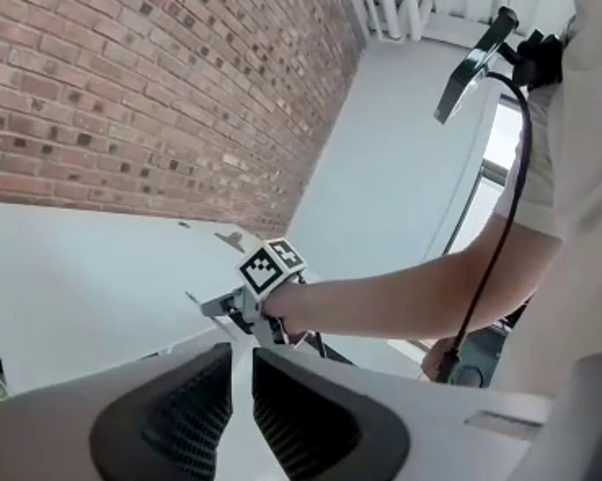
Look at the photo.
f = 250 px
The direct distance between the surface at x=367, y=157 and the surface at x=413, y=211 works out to 0.53 m.
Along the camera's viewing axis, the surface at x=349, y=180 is 1.95 m out.
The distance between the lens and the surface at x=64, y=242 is 0.42 m.
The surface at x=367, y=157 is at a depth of 1.90 m.
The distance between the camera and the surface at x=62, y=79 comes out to 0.39 m.
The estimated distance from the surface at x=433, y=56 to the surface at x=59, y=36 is 2.38 m.
